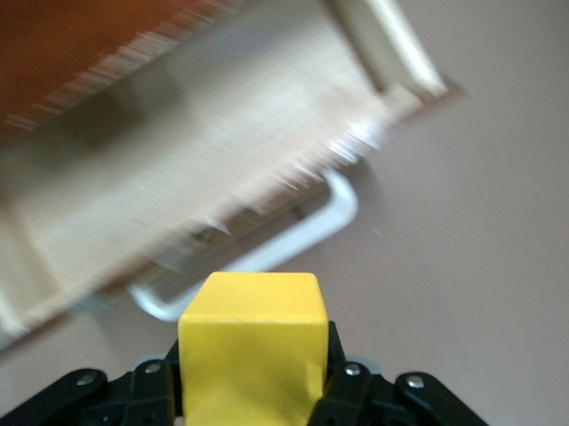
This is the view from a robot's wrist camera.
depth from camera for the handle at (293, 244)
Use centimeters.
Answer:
It's roughly 38.5 centimeters from the lens.
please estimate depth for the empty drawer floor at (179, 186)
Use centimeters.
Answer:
It's roughly 27.2 centimeters from the lens.
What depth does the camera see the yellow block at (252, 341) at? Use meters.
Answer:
Around 0.131 meters.
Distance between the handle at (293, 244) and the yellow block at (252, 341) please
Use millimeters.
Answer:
My estimate is 255 millimeters.
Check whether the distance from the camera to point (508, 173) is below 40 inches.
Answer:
Yes
